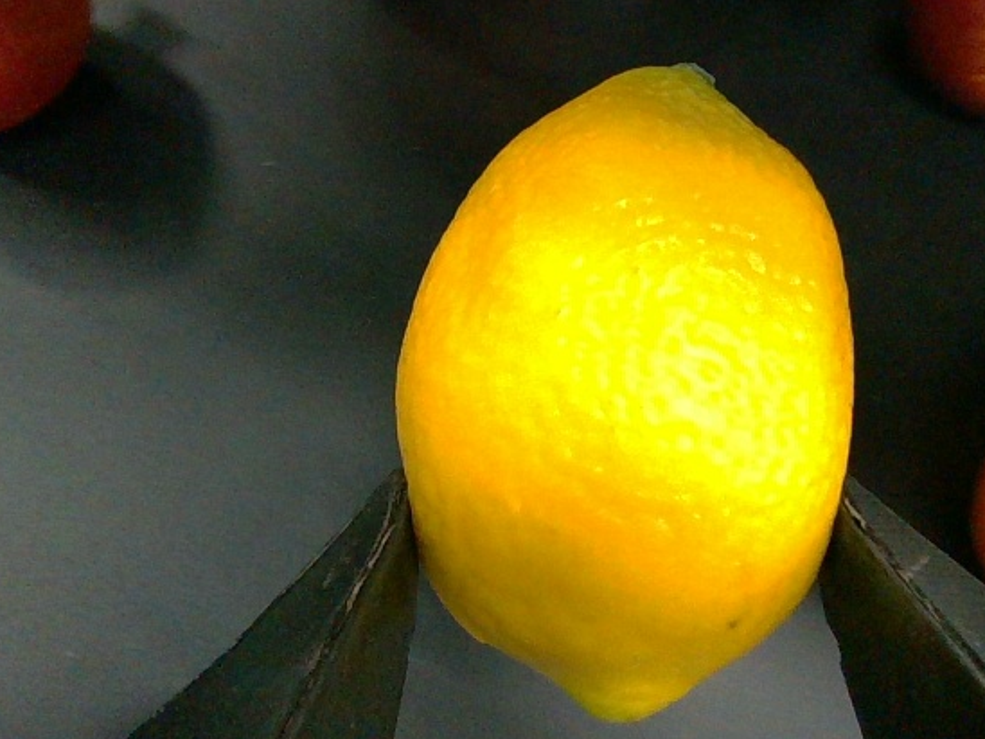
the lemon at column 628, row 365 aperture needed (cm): 6
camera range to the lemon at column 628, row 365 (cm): 7
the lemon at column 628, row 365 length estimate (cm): 8
